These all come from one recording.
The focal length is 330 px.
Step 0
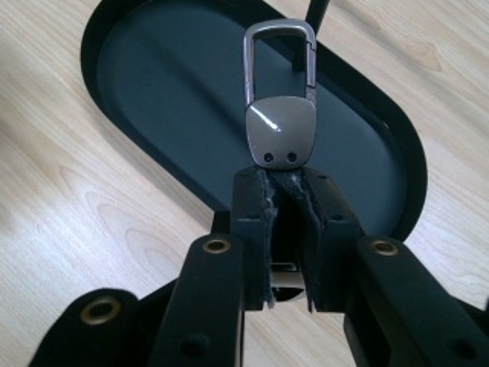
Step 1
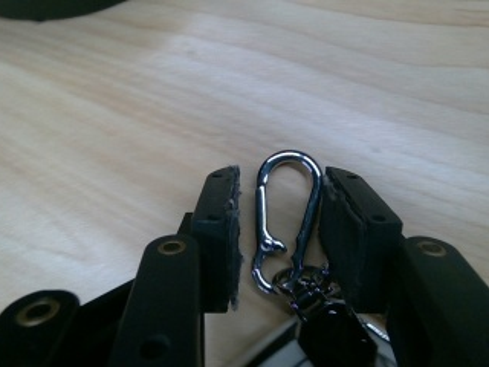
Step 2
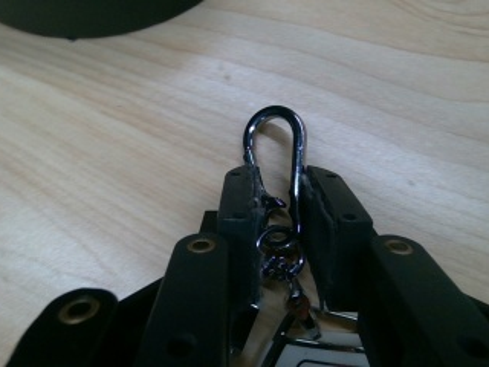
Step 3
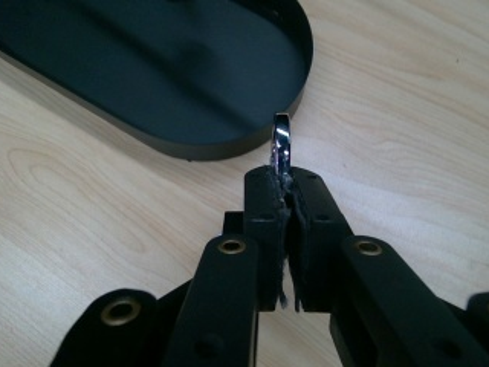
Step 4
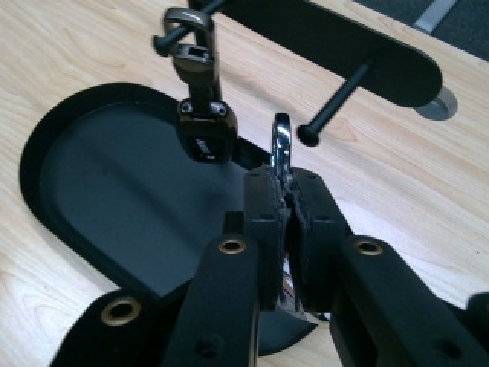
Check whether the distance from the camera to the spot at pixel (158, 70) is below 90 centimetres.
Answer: yes
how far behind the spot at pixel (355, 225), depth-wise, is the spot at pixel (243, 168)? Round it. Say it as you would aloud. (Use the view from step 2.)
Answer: three centimetres
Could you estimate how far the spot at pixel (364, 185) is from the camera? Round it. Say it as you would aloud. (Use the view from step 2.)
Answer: eleven centimetres
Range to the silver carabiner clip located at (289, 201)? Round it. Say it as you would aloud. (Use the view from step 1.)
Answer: eleven centimetres
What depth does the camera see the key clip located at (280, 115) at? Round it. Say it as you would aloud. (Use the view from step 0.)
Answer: ten centimetres
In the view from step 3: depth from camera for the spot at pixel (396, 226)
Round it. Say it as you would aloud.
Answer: twenty-two centimetres
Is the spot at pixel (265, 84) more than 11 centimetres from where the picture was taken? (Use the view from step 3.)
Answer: yes
